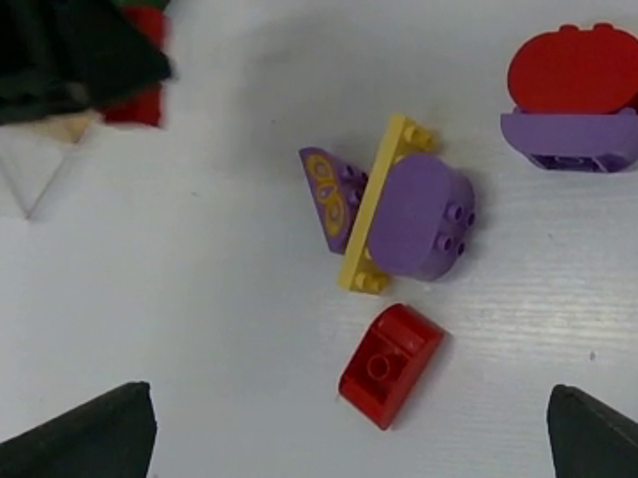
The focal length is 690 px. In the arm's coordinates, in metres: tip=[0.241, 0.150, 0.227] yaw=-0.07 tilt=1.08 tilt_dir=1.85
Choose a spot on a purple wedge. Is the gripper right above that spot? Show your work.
Purple wedge: pixel (330, 186)
Going straight down, the gripper lands at: (605, 394)
Error right in the picture ~ -0.133 m
Error up in the picture ~ 0.111 m
Picture right, in the arm's axes = (cos(yaw), sin(yaw)) = (cos(-0.07), sin(-0.07)) = (0.998, -0.070)
Picture up, in the arm's axes = (-sin(yaw), cos(yaw)) = (0.070, 0.998)
Move = error right * picture right + error up * picture up = -0.133 * (0.998, -0.070) + 0.111 * (0.070, 0.998) = (-0.125, 0.120) m
Goal = tip + move = (0.241, 0.150) + (-0.125, 0.120) = (0.116, 0.270) m
Distance to move = sqrt((-0.125)**2 + 0.120**2) = 0.173 m
Lined up (within 0.02 m)? 0.173 >= 0.02, so no
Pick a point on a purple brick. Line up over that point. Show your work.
Purple brick: pixel (577, 141)
Going straight down, the gripper lands at: (605, 394)
Error right in the picture ~ 0.000 m
Error up in the picture ~ 0.112 m
Picture right, in the arm's axes = (cos(yaw), sin(yaw)) = (cos(-0.07), sin(-0.07)) = (0.998, -0.070)
Picture up, in the arm's axes = (-sin(yaw), cos(yaw)) = (0.070, 0.998)
Move = error right * picture right + error up * picture up = 0.000 * (0.998, -0.070) + 0.112 * (0.070, 0.998) = (0.008, 0.112) m
Goal = tip + move = (0.241, 0.150) + (0.008, 0.112) = (0.249, 0.262) m
Distance to move = sqrt(0.008**2 + 0.112**2) = 0.112 m
Lined up already (within 0.02 m)? 0.112 >= 0.02, so no
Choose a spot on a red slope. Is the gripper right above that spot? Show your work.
Red slope: pixel (390, 364)
Going straight down, the gripper lands at: (605, 394)
Error right in the picture ~ -0.104 m
Error up in the picture ~ 0.015 m
Picture right, in the arm's axes = (cos(yaw), sin(yaw)) = (cos(-0.07), sin(-0.07)) = (0.998, -0.070)
Picture up, in the arm's axes = (-sin(yaw), cos(yaw)) = (0.070, 0.998)
Move = error right * picture right + error up * picture up = -0.104 * (0.998, -0.070) + 0.015 * (0.070, 0.998) = (-0.103, 0.022) m
Goal = tip + move = (0.241, 0.150) + (-0.103, 0.022) = (0.138, 0.172) m
Distance to move = sqrt((-0.103)**2 + 0.022**2) = 0.105 m
Lined up (within 0.02 m)? 0.105 >= 0.02, so no
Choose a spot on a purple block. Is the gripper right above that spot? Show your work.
Purple block: pixel (425, 217)
Going straight down, the gripper lands at: (605, 394)
Error right in the picture ~ -0.076 m
Error up in the picture ~ 0.087 m
Picture right, in the arm's axes = (cos(yaw), sin(yaw)) = (cos(-0.07), sin(-0.07)) = (0.998, -0.070)
Picture up, in the arm's axes = (-sin(yaw), cos(yaw)) = (0.070, 0.998)
Move = error right * picture right + error up * picture up = -0.076 * (0.998, -0.070) + 0.087 * (0.070, 0.998) = (-0.070, 0.092) m
Goal = tip + move = (0.241, 0.150) + (-0.070, 0.092) = (0.171, 0.242) m
Distance to move = sqrt((-0.070)**2 + 0.092**2) = 0.116 m
Lined up (within 0.02 m)? 0.116 >= 0.02, so no
